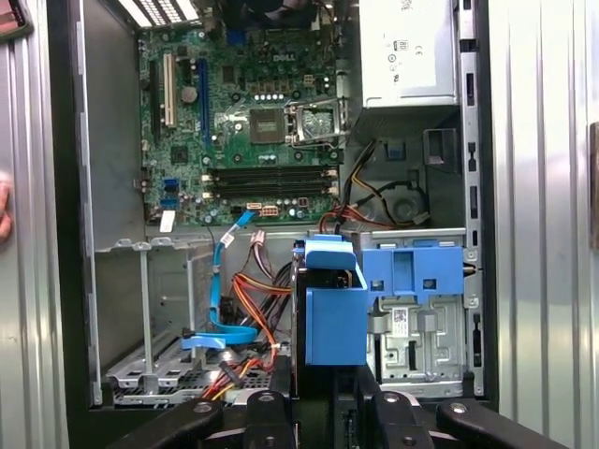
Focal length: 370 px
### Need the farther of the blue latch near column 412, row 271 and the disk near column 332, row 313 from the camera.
the blue latch

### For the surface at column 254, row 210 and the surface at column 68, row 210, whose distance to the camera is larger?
the surface at column 254, row 210

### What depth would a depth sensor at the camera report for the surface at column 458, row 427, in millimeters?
around 99 millimetres

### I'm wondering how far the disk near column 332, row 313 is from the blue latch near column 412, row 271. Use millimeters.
around 204 millimetres

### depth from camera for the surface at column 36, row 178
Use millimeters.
around 482 millimetres

